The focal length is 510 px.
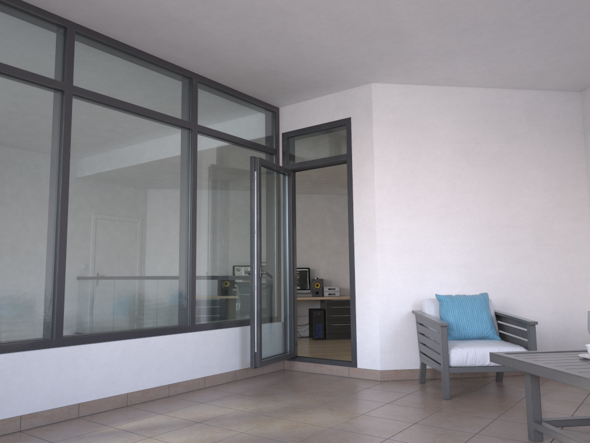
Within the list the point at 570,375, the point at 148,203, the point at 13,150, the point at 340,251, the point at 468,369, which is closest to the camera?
the point at 570,375

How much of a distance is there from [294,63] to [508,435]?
11.1 ft

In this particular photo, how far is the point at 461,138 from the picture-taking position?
5.19 m

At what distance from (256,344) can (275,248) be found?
100 cm

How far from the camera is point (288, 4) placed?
365 cm

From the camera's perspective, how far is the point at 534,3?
3668mm

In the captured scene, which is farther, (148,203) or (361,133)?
(361,133)

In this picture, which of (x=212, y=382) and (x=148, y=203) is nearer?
(x=148, y=203)

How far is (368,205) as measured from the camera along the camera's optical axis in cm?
502

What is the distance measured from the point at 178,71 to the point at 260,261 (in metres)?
1.90

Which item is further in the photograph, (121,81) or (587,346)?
(121,81)

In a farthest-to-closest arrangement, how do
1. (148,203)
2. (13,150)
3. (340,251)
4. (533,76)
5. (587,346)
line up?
(340,251)
(533,76)
(148,203)
(13,150)
(587,346)

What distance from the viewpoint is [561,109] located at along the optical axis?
538 cm

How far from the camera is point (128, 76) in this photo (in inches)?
167

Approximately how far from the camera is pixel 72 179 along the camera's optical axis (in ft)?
12.4

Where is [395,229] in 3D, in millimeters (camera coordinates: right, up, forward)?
(980, -76, 4978)

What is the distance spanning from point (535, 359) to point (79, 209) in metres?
3.25

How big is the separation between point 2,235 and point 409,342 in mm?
3534

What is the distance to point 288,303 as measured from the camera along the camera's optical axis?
5.44m

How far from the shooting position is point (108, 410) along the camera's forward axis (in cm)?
380

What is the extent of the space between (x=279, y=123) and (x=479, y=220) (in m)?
2.41

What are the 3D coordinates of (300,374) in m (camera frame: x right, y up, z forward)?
(0.06, -1.55, 5.17)

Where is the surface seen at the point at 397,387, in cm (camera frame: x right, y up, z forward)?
(90, -146, 451)
